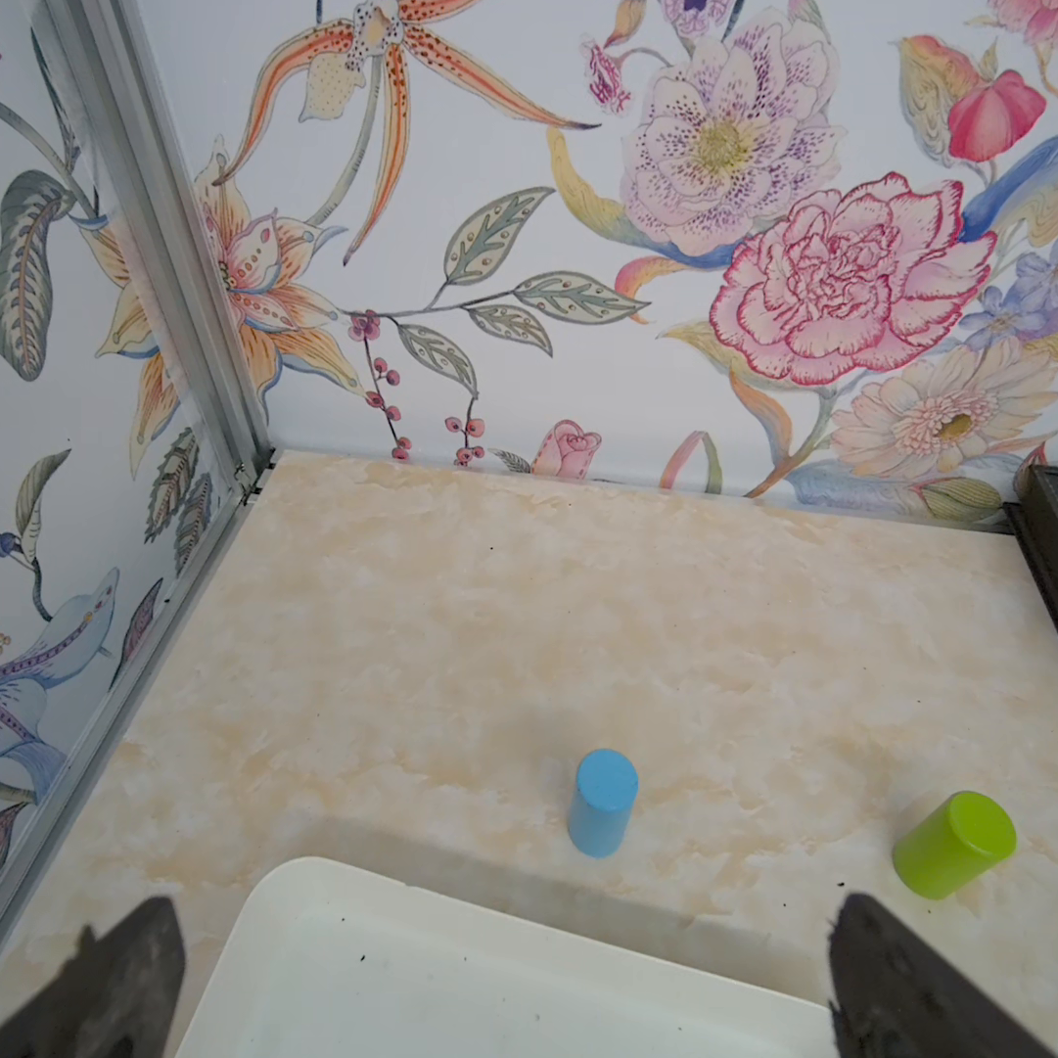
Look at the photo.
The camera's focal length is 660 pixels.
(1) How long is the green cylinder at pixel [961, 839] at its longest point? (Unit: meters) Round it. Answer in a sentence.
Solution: The longest side of the green cylinder at pixel [961, 839] is approximately 0.06 meters.
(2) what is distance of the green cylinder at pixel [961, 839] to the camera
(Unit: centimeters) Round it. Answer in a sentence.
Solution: The estimated depth of the green cylinder at pixel [961, 839] from the camera is 30 centimeters.
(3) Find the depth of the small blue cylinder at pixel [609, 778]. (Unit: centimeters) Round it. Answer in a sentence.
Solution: The camera sees the small blue cylinder at pixel [609, 778] at a depth of 31 centimeters.
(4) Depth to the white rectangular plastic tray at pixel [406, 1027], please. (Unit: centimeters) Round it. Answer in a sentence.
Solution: Along the camera's viewing axis, the white rectangular plastic tray at pixel [406, 1027] is 29 centimeters out.
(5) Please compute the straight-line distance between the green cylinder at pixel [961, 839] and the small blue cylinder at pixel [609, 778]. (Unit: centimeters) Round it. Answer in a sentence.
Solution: The vector from the green cylinder at pixel [961, 839] to the small blue cylinder at pixel [609, 778] has a length of 16 centimeters.
